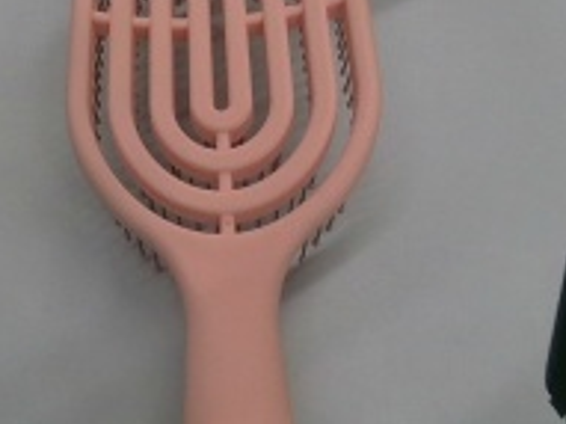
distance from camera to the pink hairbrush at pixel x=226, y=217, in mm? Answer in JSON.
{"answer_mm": 146}
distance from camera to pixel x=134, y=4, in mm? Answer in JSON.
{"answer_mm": 162}
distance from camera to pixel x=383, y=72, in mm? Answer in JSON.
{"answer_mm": 207}
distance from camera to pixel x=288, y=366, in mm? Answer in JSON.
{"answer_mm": 159}
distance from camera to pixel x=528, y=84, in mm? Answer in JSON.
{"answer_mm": 213}
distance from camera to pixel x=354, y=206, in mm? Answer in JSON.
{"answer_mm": 183}
